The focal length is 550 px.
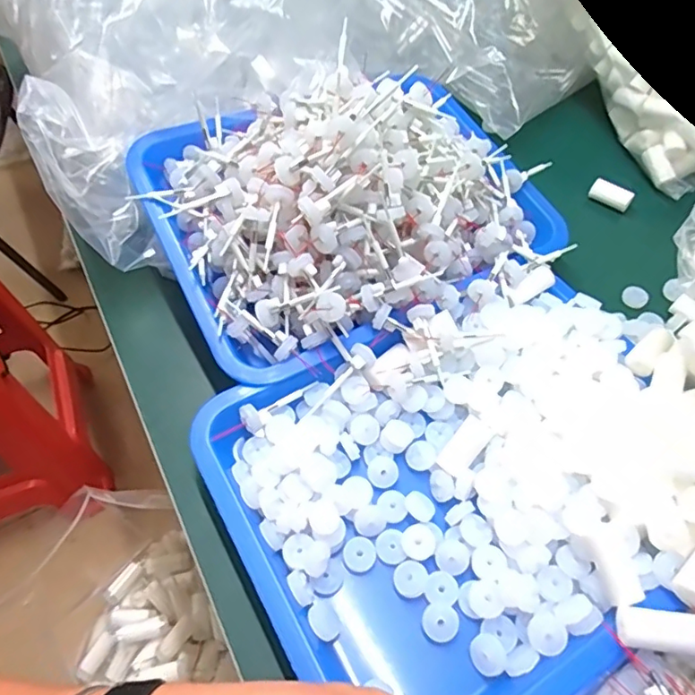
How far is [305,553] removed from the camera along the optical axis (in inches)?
13.22

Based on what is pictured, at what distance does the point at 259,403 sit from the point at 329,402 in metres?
0.050

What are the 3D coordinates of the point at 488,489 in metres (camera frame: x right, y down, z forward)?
(0.093, 0.093, 0.361)

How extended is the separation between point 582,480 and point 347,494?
0.153 meters

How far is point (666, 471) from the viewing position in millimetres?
337

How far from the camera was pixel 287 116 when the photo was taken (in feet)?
1.369

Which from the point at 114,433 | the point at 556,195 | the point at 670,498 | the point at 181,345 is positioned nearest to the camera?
the point at 670,498

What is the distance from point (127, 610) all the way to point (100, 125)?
1.679 ft

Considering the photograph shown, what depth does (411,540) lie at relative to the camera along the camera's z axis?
0.345 metres

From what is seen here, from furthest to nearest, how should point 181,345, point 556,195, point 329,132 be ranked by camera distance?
point 556,195 > point 181,345 > point 329,132

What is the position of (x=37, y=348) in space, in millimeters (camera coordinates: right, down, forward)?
(-694, 3, 1231)

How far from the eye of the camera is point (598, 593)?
1.055 ft

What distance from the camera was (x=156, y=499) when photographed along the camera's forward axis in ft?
1.798

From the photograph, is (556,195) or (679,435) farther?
(556,195)

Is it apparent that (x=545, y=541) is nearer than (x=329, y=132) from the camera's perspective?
Yes

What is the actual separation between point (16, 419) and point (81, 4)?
668mm

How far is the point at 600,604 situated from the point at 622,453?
0.306 feet

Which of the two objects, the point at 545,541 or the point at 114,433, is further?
the point at 114,433

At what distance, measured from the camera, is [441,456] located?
37.9 cm

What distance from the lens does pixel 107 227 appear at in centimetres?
47.1

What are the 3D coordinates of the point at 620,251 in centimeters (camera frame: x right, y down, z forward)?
(28.9, -10.2, 58.2)

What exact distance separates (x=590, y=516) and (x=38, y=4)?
0.652 metres

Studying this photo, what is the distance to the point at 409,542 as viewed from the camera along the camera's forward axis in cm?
34.5
